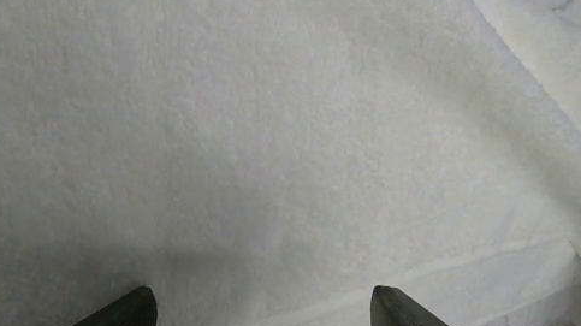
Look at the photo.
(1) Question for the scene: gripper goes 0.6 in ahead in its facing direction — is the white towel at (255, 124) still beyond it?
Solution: yes
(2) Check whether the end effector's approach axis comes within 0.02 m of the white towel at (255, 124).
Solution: no
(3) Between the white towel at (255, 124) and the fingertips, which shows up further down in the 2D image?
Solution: the fingertips
